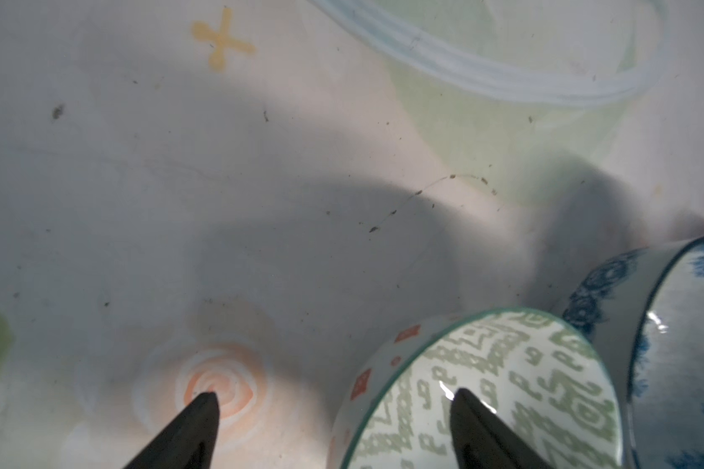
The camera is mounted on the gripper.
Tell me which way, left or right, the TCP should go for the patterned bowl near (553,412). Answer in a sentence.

Measured against the claw, the patterned bowl near (553,412) lies right.

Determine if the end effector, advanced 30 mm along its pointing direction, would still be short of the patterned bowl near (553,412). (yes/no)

No

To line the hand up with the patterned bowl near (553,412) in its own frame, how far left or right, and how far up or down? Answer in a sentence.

To line the gripper up with the patterned bowl near (553,412) in its own frame, it should move 94 mm right and 30 mm down.

